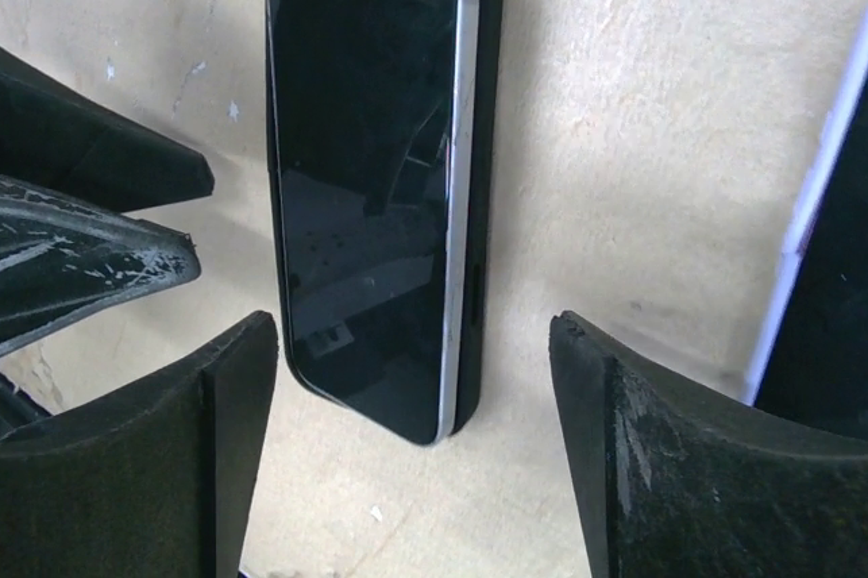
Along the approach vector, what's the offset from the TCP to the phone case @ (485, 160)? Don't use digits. Four centimetres.
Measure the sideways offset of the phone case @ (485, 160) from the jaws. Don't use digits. Right: two centimetres.
